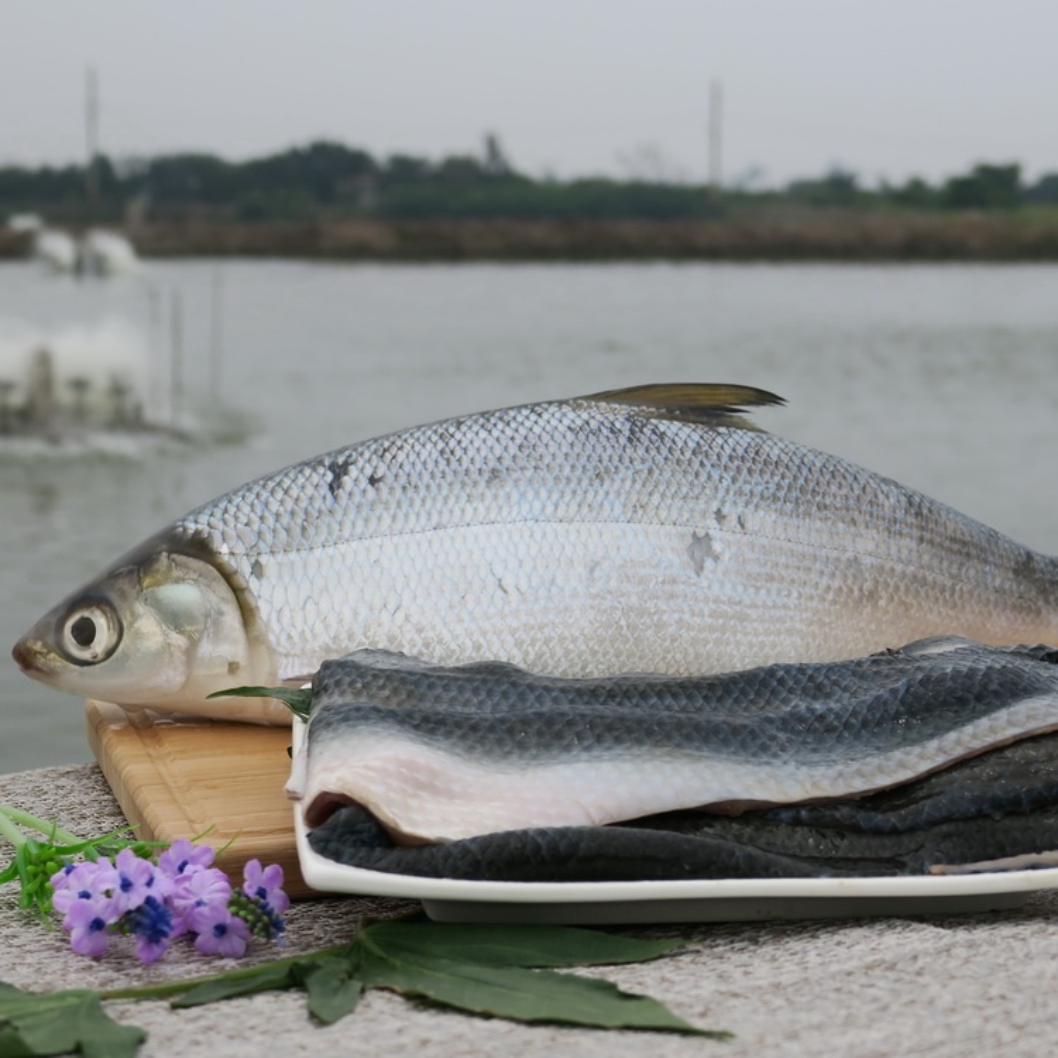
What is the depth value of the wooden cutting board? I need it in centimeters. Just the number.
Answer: 67.9
